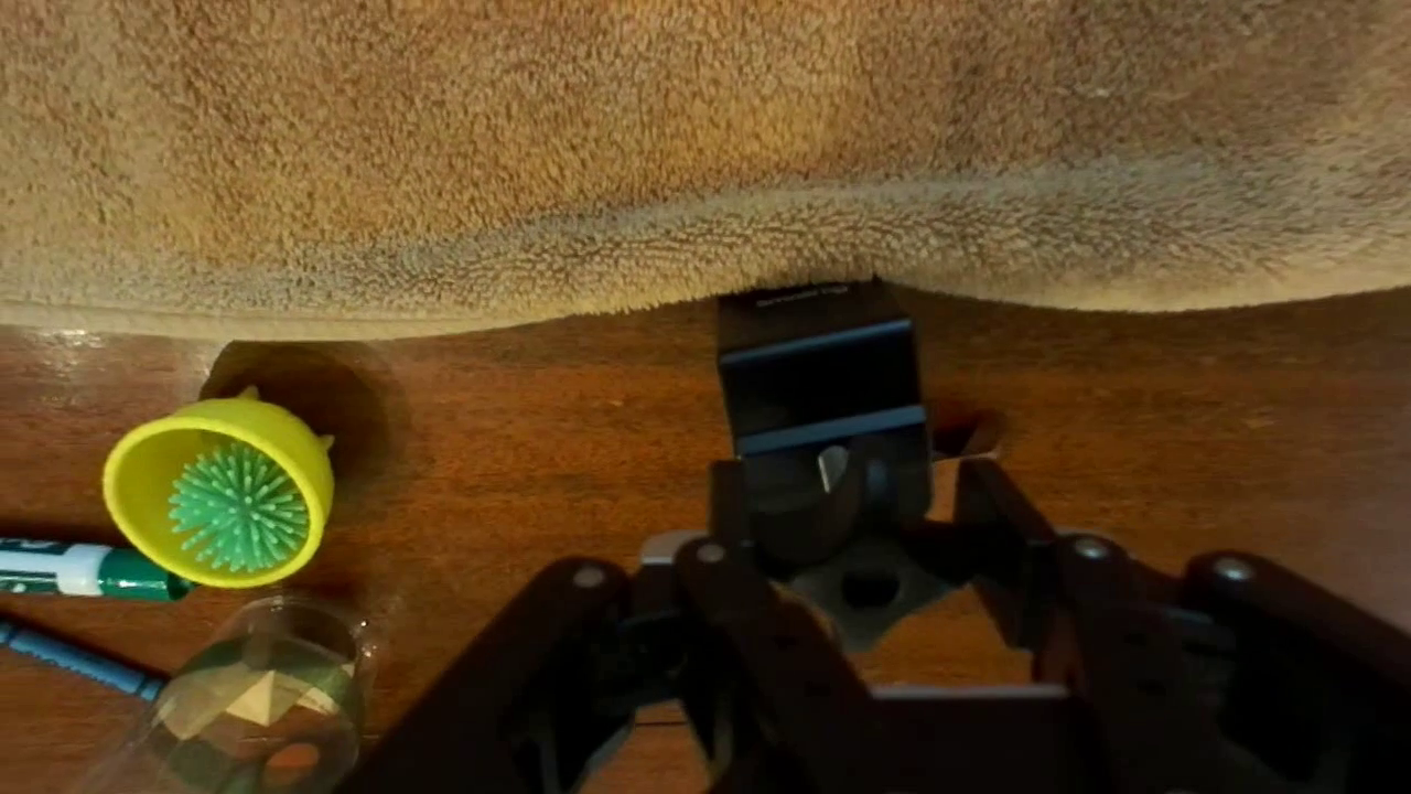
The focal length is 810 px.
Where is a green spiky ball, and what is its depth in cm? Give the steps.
Location: (237, 500)
Edge pixels: (210, 451), (262, 569)
Apparent size = sqrt((262 - 210)**2 + (569 - 451)**2) = 129 px
Real size ~ 3.8 cm
Distance = focal length * real size / apparent size = 810 * 3.8 / 129 = 23.9 cm
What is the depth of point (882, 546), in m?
0.148
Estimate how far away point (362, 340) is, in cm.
24.6
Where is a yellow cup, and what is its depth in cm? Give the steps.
Location: (149, 459)
Edge pixels: (169, 570), (275, 404)
Apparent size = sqrt((275 - 169)**2 + (570 - 404)**2) = 197 px
Real size ~ 5.9 cm
Distance = focal length * real size / apparent size = 810 * 5.9 / 197 = 24.3 cm
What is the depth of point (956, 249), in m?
0.222
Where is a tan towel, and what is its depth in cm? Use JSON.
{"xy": [311, 167], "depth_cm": 21.5}
